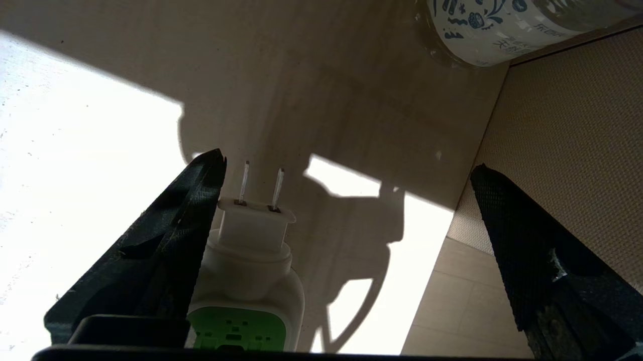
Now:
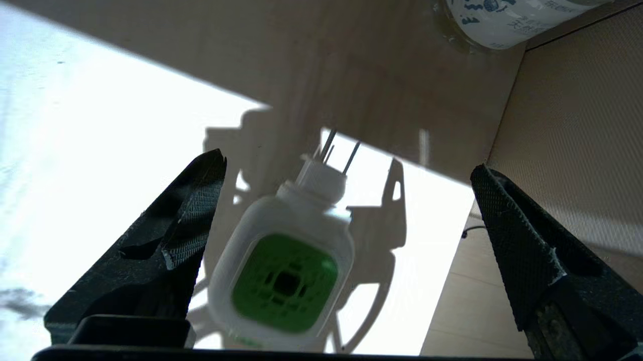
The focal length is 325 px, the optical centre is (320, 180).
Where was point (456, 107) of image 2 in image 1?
[436, 124]
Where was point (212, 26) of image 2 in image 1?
[165, 28]
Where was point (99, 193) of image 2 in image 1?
[32, 215]
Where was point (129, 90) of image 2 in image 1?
[67, 99]
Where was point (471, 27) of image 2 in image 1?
[455, 42]
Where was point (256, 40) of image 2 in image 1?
[217, 45]
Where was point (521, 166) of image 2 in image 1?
hidden
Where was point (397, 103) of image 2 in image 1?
[372, 118]
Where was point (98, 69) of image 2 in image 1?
[28, 74]
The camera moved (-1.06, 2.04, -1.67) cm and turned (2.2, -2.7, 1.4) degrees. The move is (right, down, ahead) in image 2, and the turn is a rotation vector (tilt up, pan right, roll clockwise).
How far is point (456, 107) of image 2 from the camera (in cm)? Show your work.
Match in image 1: (436, 124)
Lens distortion: small
With the camera's turn undone = (436, 124) rotated by (-2.2, 2.7, -1.4) degrees = (452, 133)
Shift in y = 133 - 107 = 26 px
Pixels from centre = 133 - 180 = -47 px
Depth = (focal length * move down - pixels from centre * move ahead) / shift = (325 * 2.04 - (-47) * (-1.67)) / 26 = (663 - 78.49) / 26 = 584.51 / 26 = 22.5 cm
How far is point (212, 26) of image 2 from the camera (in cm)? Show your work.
Match in image 1: (165, 28)
Lens distortion: small
With the camera's turn undone = (165, 28) rotated by (-2.2, 2.7, -1.4) degrees = (182, 49)
Shift in x = 182 - 212 = -30 px
Pixels from centre = 182 - 320 = -138 px
Depth = (focal length * move right - pixels from centre * move ahead) / shift = (325 * (-1.06) - (-138) * (-1.67)) / (-30) = (-344.5 - 230.46) / (-30) = -574.96 / (-30) = 19.2 cm
